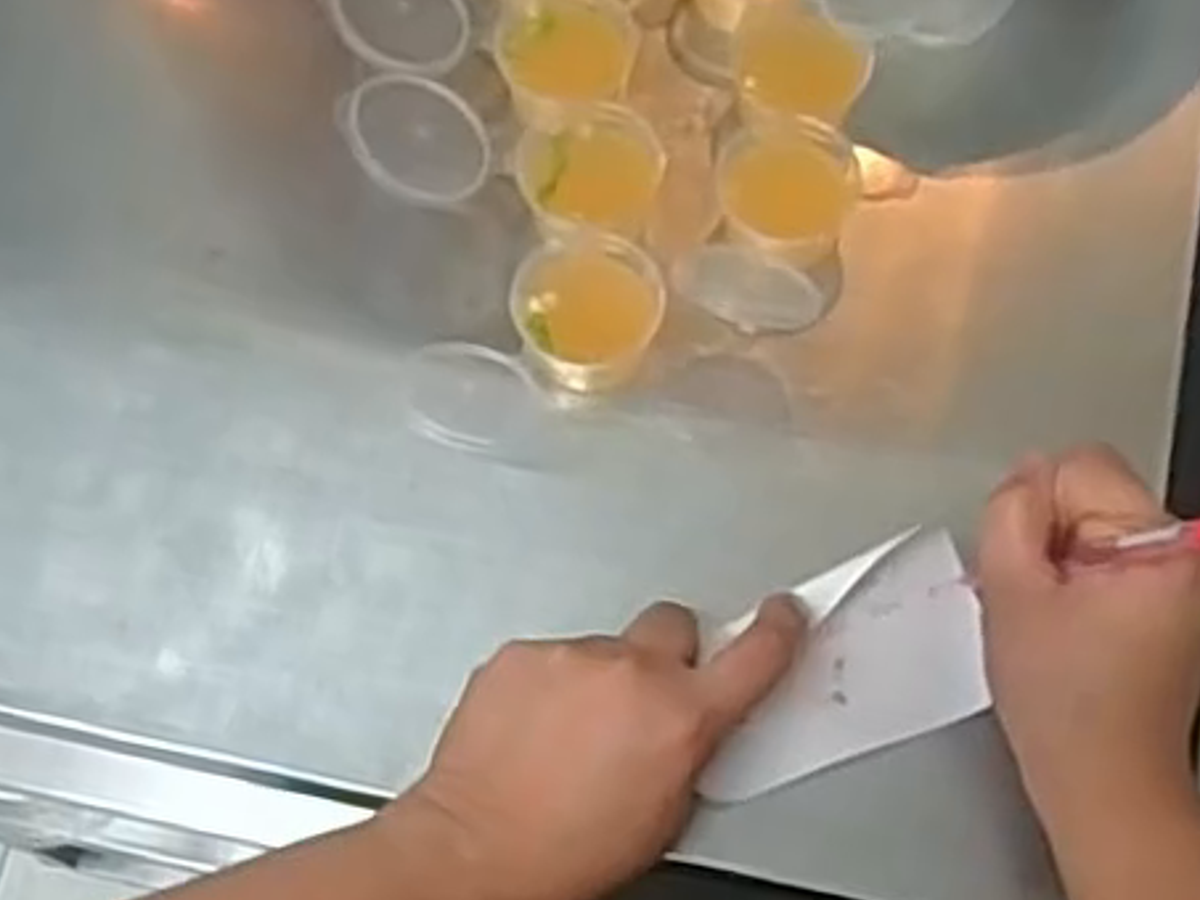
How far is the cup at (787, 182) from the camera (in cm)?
54.7
